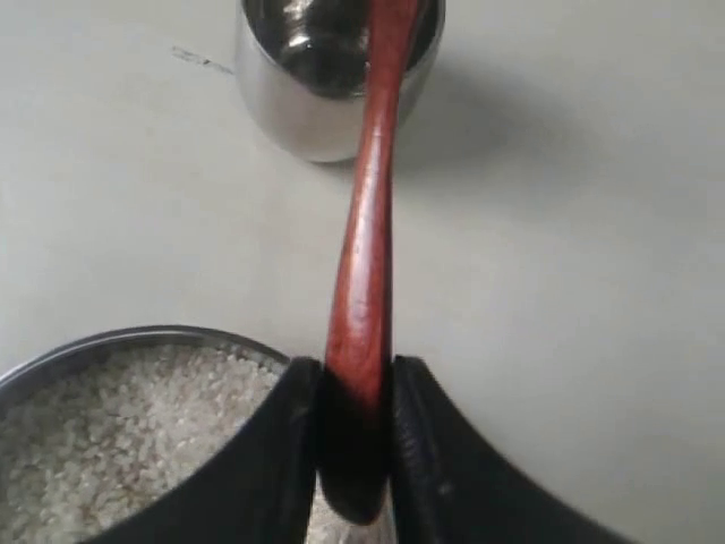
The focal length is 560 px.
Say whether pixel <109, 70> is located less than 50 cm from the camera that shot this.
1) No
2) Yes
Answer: 2
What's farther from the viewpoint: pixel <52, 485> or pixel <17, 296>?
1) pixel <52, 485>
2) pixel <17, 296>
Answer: 2
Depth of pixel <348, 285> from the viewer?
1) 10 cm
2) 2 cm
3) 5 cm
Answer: 1
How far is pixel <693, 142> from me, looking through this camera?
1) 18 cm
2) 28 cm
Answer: 2
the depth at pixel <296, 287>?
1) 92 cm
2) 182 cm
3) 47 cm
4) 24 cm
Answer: 4
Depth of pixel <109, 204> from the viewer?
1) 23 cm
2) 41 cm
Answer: 1
